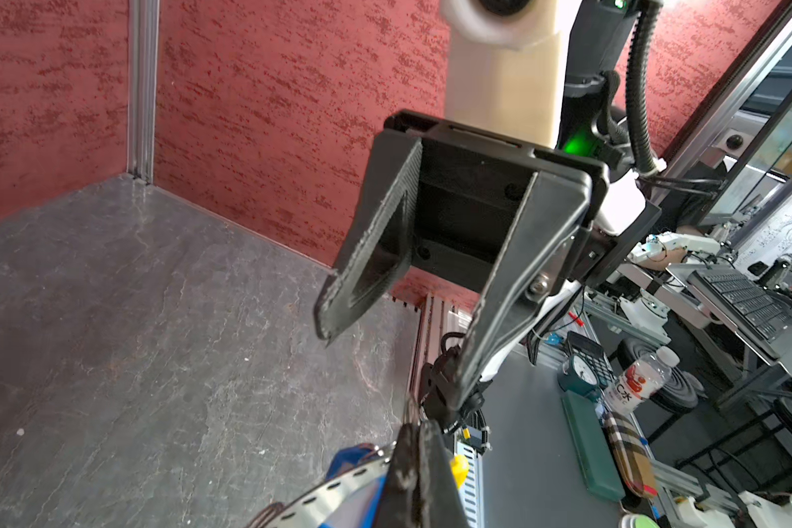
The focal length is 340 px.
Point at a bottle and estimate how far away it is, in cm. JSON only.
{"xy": [645, 376], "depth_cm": 74.4}
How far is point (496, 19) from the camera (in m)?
0.10
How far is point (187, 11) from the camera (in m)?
0.64
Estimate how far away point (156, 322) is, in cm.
51.9
